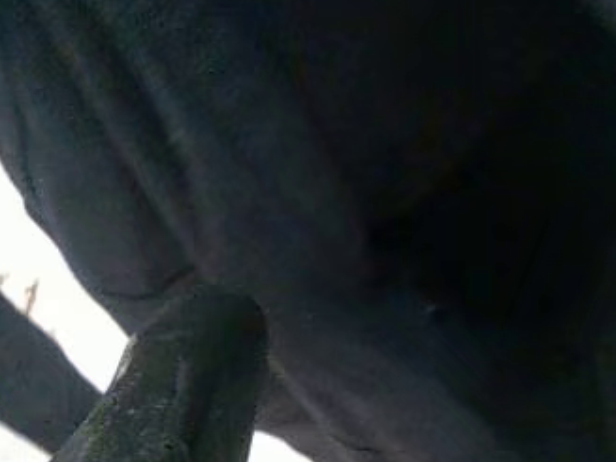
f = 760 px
Measured from the camera, is the point at <179, 447> farther than the point at <599, 445>?
No.
Tell me how far into the scene the point at <174, 383> sits, measured from the camera. (Unit: inches) Round it. Spell it out.
Three inches.
what depth is the point at <291, 327> at
(Unit: inches) Round it. Spell it out.
Four inches.
Quick sanity check: the point at <127, 425> more than 1.7 inches out from the camera?
Yes.
Tell me how far it is between the point at <599, 445> and the point at <174, 383>. (Unit: inches) Round it. Spell it out.
Two inches.
